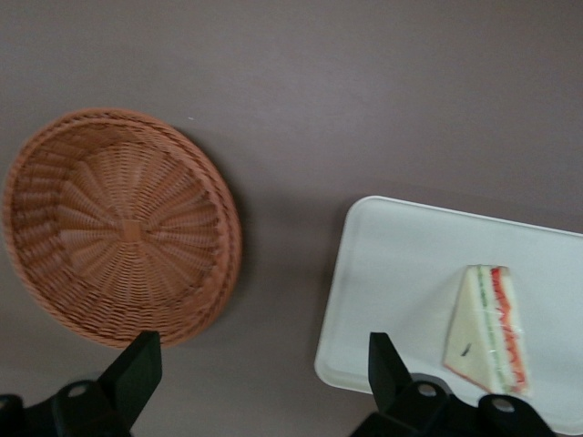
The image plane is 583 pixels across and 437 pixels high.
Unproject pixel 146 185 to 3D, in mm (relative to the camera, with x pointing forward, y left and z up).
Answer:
(437, 184, 47)

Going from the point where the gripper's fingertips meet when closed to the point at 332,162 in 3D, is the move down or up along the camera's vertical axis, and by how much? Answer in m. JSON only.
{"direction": "up", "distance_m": 0.125}

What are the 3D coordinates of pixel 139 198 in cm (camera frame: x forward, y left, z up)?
(44.2, 19.3, 3.2)

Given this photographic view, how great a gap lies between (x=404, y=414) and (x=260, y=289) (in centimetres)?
38.5

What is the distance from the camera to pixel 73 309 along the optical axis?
17.79 inches

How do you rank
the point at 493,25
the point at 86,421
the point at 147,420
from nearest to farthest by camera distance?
the point at 86,421
the point at 493,25
the point at 147,420

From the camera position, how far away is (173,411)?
20.62 inches

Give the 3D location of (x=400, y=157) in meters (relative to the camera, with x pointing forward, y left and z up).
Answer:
(0.415, -0.125, 0.078)

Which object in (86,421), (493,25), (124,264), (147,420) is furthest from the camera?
(147,420)

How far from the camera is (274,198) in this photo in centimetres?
43.9

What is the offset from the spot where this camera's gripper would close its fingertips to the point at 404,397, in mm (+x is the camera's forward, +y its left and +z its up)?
(-63, -44, 3)

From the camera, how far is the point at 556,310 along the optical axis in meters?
0.44

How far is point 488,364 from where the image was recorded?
356 mm

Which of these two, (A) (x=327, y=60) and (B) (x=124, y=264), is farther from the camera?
(B) (x=124, y=264)

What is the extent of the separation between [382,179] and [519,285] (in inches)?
8.55

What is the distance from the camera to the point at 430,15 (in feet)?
1.25

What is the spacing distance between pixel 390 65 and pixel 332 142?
0.346 ft

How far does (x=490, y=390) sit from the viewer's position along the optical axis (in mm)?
345

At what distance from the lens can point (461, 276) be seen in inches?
17.30

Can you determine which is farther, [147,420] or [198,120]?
[147,420]

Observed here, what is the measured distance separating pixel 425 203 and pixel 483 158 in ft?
0.27

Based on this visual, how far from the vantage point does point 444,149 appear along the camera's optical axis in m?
0.41

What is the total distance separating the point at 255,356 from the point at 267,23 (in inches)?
16.64

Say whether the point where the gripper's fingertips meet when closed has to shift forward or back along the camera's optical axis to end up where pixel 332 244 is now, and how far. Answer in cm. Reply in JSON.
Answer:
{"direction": "forward", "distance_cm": 28.3}

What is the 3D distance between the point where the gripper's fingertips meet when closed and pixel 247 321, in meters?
0.33

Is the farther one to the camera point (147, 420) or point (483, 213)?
point (147, 420)

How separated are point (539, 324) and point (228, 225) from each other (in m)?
0.41
